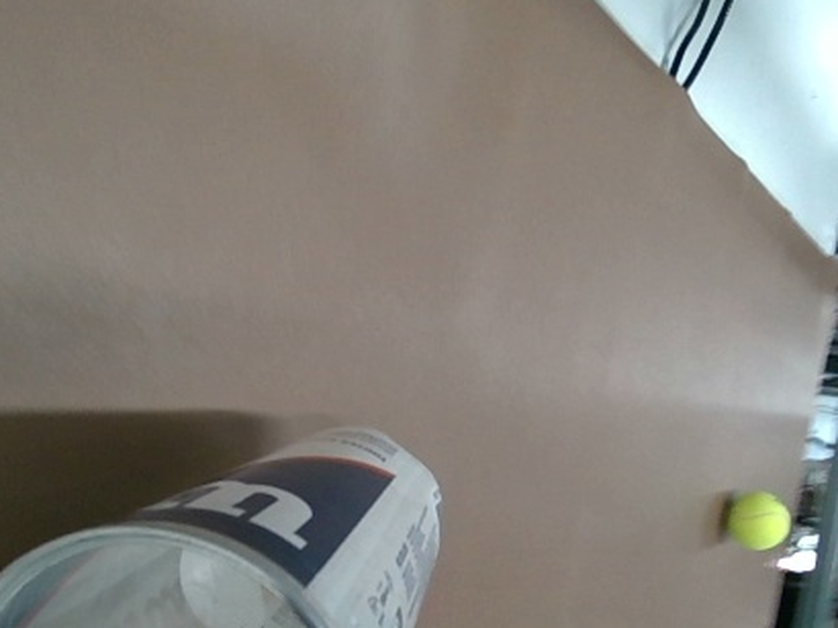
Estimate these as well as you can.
Which has fewer pixel columns between it and the image's right edge: the can located at [199, 612] or the ball located at [757, 516]?
=> the ball
Does the ball located at [757, 516] fail to be farther from the lens than the can located at [199, 612]?
=> no
Suppose the ball located at [757, 516] is to be moved into the can located at [199, 612]'s column of the photo. Is the needed shift toward the left?
=> yes
If the rule is 'grab the ball located at [757, 516] unless it is closer to the camera than the can located at [199, 612]', should the ball located at [757, 516] be grabbed?
=> yes
